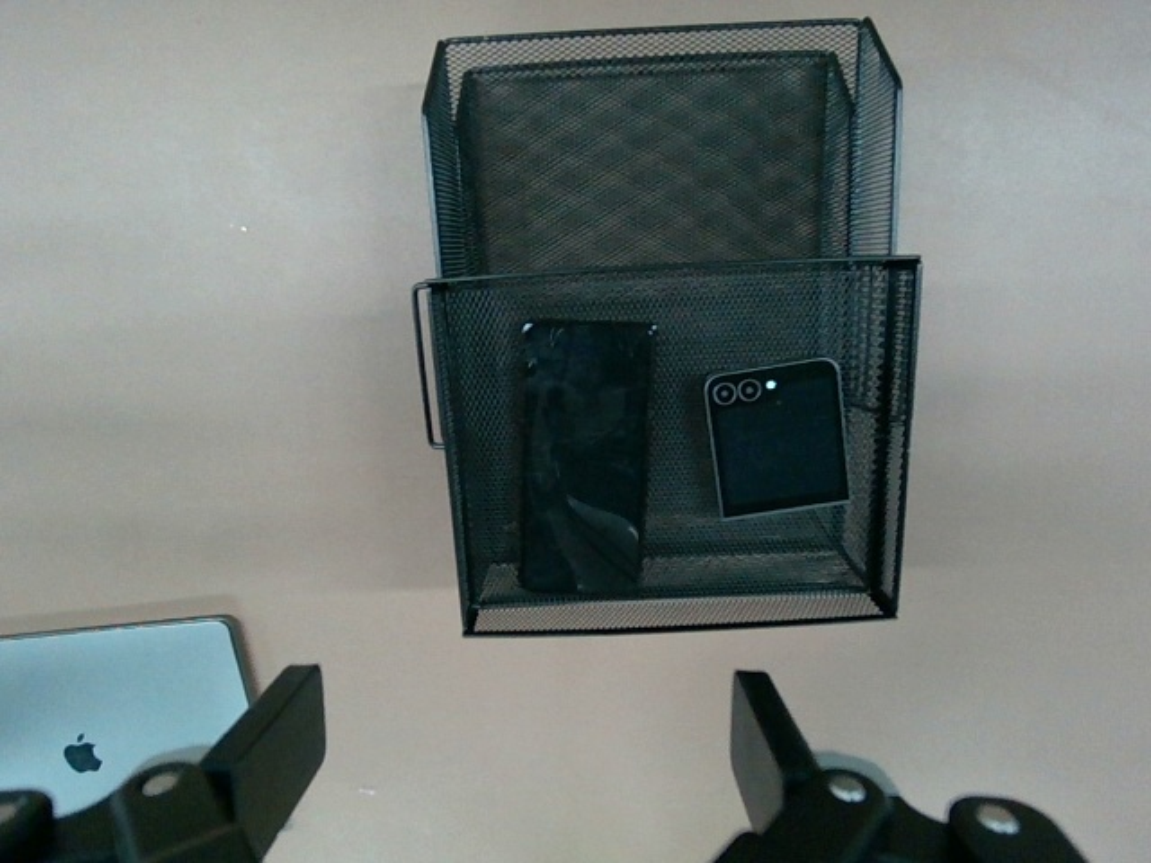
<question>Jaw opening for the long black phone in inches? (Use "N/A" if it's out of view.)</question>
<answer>Probably around 2.6 inches.</answer>
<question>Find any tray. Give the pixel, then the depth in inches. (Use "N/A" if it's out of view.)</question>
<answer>(666, 324), 14.8 inches</answer>
